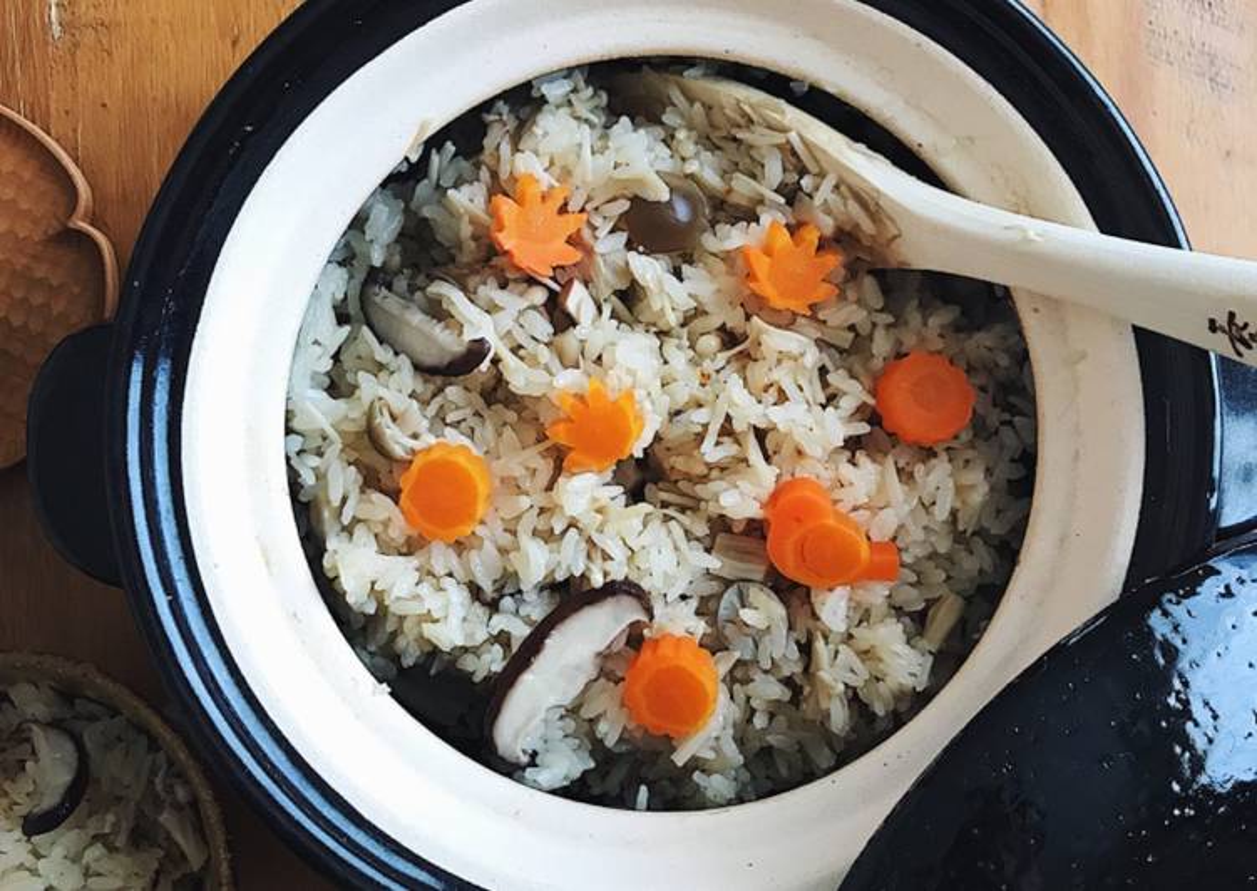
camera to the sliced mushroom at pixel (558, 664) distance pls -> 60.7 cm
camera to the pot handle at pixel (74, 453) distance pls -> 59.2 cm
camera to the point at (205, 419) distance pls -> 57.6 cm
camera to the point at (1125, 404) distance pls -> 58.7 cm
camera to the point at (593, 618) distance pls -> 60.8 cm
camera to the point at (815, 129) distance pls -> 61.3 cm
